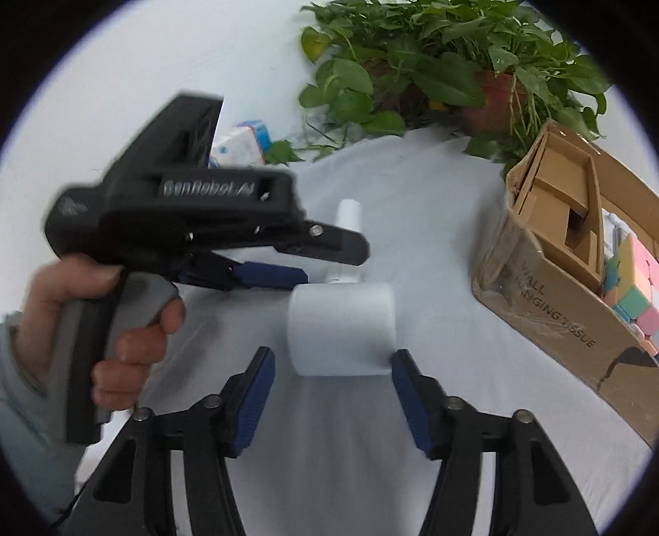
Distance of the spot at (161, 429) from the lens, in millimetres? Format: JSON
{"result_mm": 56}
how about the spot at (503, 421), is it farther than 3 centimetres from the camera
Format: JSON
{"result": true}
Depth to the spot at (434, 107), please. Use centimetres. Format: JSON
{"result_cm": 34.8}
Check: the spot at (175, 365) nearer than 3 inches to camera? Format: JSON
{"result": false}
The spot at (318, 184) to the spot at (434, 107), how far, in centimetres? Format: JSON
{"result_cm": 28.5}
